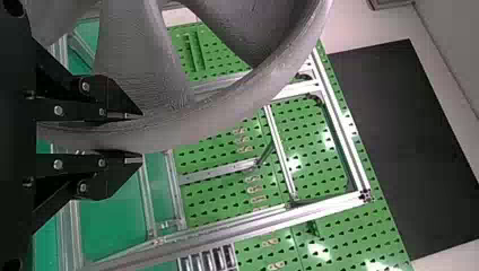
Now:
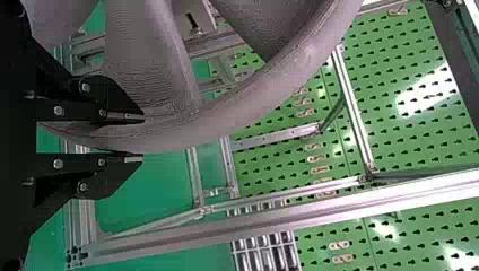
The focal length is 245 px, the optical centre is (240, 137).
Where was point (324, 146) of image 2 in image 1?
[261, 178]
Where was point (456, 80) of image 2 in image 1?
[356, 125]
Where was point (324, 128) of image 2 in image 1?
[261, 162]
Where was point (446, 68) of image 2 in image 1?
[349, 115]
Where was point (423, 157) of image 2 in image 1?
[337, 185]
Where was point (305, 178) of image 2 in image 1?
[246, 207]
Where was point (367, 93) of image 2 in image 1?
[294, 133]
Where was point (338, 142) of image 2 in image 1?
[272, 175]
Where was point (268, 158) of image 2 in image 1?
[213, 190]
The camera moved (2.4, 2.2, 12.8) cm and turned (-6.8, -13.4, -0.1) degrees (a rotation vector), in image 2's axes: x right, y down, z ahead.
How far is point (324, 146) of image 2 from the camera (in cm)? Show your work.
In image 1: (261, 178)
Lens distortion: small
Without the rotation = (261, 178) rotated by (6.8, 13.4, 0.1) degrees = (320, 150)
Disparity in x = 320 − 324 = -4 px, too small to triangulate
Depth by eye ≈ 102.1 cm
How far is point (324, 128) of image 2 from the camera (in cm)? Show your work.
In image 1: (261, 162)
Lens distortion: small
Without the rotation = (261, 162) rotated by (6.8, 13.4, 0.1) degrees = (321, 133)
Disparity in y = 133 − 128 = 5 px, too small to triangulate
Depth by eye ≈ 91.8 cm
